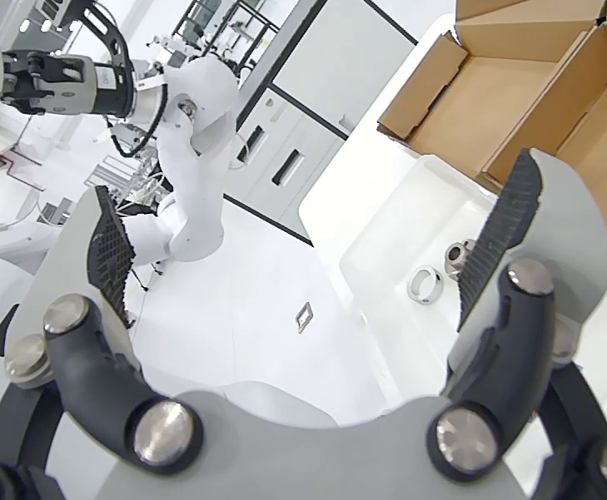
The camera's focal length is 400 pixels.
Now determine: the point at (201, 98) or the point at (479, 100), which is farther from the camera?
The point at (479, 100)
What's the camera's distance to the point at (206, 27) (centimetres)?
499.1 cm
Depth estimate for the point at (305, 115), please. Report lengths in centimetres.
116.0 cm
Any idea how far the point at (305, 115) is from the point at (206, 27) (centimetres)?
481.4 cm
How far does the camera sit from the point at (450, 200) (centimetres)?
55.0 cm
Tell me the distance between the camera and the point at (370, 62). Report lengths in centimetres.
113.0 cm
